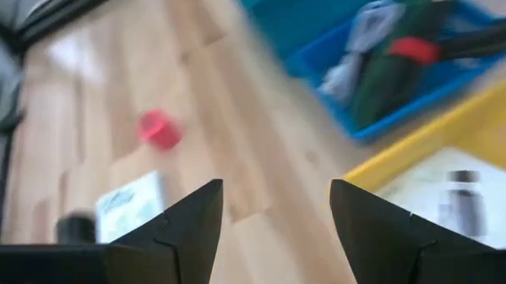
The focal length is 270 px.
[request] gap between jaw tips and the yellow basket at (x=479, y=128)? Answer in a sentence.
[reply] It measures 22.7 centimetres.
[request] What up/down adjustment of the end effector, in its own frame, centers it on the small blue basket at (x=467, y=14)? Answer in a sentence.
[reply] Shift 7.7 centimetres up.
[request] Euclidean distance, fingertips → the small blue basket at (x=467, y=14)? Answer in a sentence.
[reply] It measures 25.6 centimetres.
